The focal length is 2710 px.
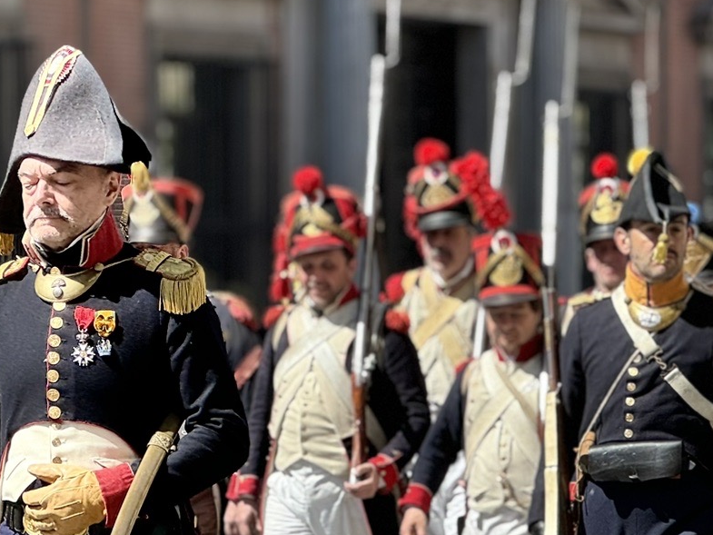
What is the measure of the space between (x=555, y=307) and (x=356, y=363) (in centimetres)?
137

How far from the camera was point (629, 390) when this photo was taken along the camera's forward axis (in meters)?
7.57

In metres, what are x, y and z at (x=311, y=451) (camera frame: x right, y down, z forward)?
(-0.15, 0.64, 9.40)

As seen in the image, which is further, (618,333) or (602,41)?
(602,41)

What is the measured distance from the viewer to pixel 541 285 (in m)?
9.05

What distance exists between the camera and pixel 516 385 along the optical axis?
911 centimetres

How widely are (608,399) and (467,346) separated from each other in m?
3.10

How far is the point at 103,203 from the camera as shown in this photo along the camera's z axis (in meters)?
5.71

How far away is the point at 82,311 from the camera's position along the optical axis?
18.5 ft

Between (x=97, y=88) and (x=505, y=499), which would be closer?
(x=97, y=88)

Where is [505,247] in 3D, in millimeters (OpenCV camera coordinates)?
(502, -67, 9166)

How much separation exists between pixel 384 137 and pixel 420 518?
16.4 meters

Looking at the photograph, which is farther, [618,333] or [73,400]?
[618,333]

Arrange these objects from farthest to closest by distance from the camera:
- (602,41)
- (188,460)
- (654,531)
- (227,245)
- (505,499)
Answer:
(602,41), (227,245), (505,499), (654,531), (188,460)

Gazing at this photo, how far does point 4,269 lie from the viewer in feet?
19.1

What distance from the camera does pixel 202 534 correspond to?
575 centimetres

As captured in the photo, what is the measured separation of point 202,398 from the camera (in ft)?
18.6

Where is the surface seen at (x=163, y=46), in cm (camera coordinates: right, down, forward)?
(-160, -183, 2242)

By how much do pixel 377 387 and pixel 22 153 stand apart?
3963mm

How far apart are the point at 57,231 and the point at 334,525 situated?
152 inches

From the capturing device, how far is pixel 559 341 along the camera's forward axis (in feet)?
26.1

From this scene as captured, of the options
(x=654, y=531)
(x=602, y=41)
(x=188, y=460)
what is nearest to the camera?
(x=188, y=460)

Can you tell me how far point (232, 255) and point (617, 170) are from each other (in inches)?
462
